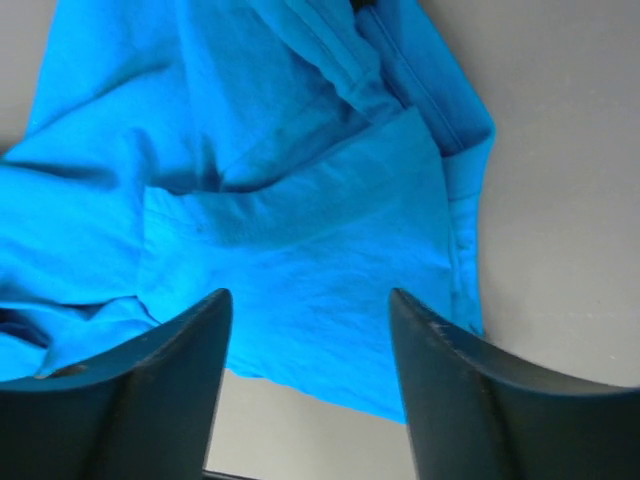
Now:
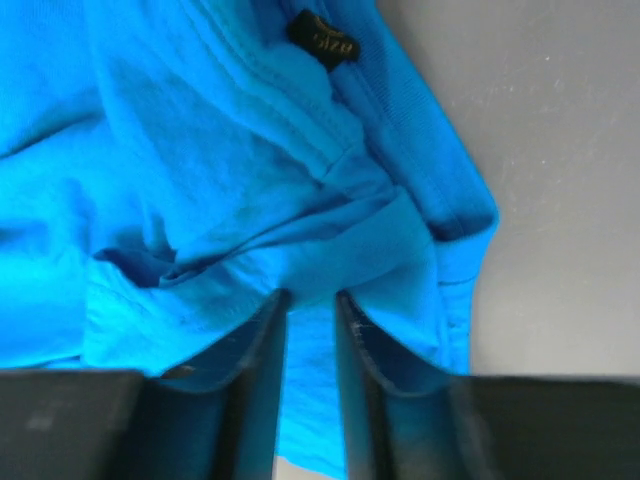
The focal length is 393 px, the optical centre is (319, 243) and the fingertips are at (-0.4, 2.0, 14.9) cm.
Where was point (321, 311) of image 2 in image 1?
[345, 240]
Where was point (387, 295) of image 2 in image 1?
[399, 212]
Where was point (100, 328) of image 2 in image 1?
[152, 255]
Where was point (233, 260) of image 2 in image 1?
[269, 189]
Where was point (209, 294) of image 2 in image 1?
[247, 214]
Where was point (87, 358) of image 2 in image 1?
[140, 287]
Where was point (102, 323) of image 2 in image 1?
[153, 250]
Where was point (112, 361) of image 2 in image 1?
[160, 286]
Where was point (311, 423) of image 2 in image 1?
[335, 348]
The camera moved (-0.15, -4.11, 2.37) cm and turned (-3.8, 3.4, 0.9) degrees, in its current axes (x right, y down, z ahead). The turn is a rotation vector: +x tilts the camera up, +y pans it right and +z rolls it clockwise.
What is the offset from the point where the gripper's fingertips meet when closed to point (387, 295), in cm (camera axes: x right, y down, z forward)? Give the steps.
In image 1: (399, 212)
Lens distortion: small
Corrected for the turn = (399, 212) rotated by (3.8, -3.4, -0.9) degrees = (375, 185)
Shift in y = 185 - 295 = -110 px
Pixels from centre = 185 - 243 = -58 px
Depth = (focal length * move down - pixels from centre * move ahead) / shift = (393 * (-4.11) - (-58) * 2.37) / (-110) = (-1615.23 - (-137.46)) / (-110) = -1477.77 / (-110) = 13.4 cm
Right of the camera = (x - centre x) * depth / focal length = (387 - 319) * 13.4 / 393 = 2.3 cm
Down from the camera = (y - centre y) * depth / focal length = (295 - 243) * 13.4 / 393 = 1.8 cm
Offset = (right, down, depth) - fingertips = (2.3, 1.8, 13.4) - (-0.4, 2.0, 14.9) = (2.7, -0.2, -1.5) cm
Between the fingers? maybe
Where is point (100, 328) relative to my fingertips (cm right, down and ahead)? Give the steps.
In image 1: (152, 255)
Lens distortion: small
Corrected for the turn = (152, 255) rotated by (3.8, -3.4, -0.9) degrees = (124, 232)
Shift in y = 232 - 328 = -96 px
Pixels from centre = 232 - 243 = -11 px
Depth = (focal length * move down - pixels from centre * move ahead) / shift = (393 * (-4.11) - (-11) * 2.37) / (-96) = (-1615.23 - (-26.07)) / (-96) = -1589.16 / (-96) = 16.6 cm
Right of the camera = (x - centre x) * depth / focal length = (100 - 319) * 16.6 / 393 = -9.3 cm
Down from the camera = (y - centre y) * depth / focal length = (328 - 243) * 16.6 / 393 = 3.6 cm
Offset = (right, down, depth) - fingertips = (-9.3, 3.6, 16.6) - (-0.4, 2.0, 14.9) = (-8.9, 1.6, 1.7) cm
Between the fingers? no
